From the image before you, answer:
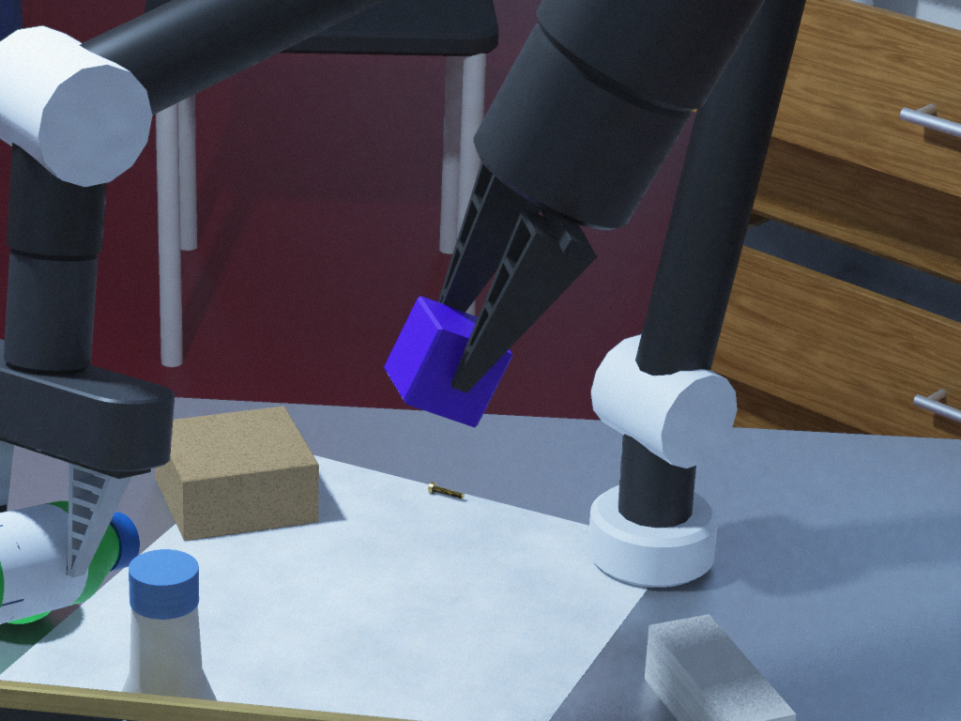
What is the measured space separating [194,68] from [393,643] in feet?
1.310

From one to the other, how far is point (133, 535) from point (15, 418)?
0.353 ft

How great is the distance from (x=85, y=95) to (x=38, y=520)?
217 mm

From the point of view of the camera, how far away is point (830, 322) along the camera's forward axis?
7.419 ft

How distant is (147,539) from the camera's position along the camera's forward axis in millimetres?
1477

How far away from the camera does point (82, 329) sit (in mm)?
1151

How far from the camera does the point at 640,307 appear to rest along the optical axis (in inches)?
128.72

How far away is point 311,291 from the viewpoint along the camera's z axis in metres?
3.274

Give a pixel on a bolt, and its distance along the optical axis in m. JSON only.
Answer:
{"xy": [435, 488], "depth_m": 1.540}

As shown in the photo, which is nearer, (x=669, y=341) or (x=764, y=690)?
(x=764, y=690)

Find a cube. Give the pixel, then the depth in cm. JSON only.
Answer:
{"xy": [437, 363], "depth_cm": 89.7}

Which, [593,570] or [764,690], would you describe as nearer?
[764,690]

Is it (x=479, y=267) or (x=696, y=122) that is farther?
(x=696, y=122)

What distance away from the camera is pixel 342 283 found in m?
3.304

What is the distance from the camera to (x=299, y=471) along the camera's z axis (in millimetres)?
1482

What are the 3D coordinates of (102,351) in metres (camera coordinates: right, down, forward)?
(-0.496, -0.012, 3.077)

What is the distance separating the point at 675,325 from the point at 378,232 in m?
2.103

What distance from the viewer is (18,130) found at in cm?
111.7

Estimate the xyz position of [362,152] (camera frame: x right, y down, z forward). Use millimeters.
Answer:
(-189, -334, 3764)
